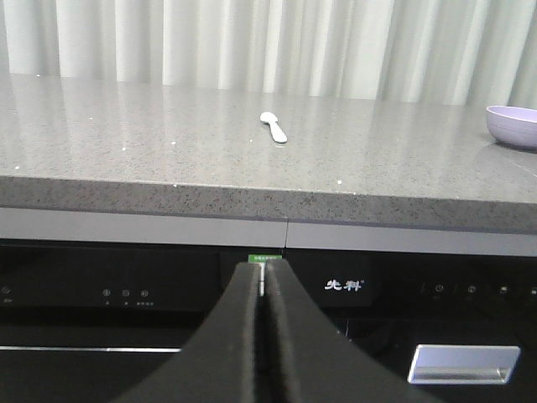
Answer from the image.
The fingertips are 0.123 m off the work surface.
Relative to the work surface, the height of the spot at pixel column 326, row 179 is 0.000 m.
